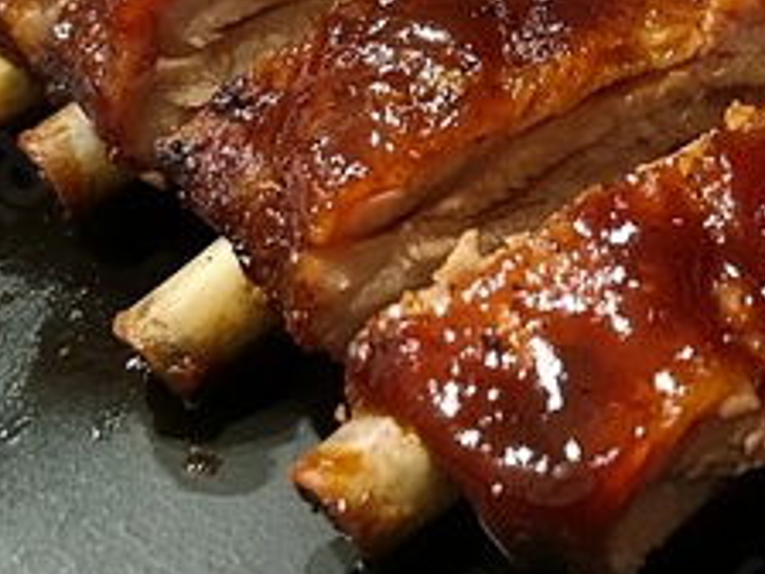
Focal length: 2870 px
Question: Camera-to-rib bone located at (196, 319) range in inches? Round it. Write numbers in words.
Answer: Sixteen inches

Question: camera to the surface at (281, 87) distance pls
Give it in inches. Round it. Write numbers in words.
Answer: Sixteen inches

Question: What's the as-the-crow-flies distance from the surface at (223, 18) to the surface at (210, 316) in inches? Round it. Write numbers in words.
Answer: Two inches

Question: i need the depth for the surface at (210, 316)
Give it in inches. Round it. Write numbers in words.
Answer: Sixteen inches

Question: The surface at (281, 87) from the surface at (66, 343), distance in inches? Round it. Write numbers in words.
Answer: Two inches

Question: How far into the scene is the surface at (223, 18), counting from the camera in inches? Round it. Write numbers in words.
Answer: Seventeen inches

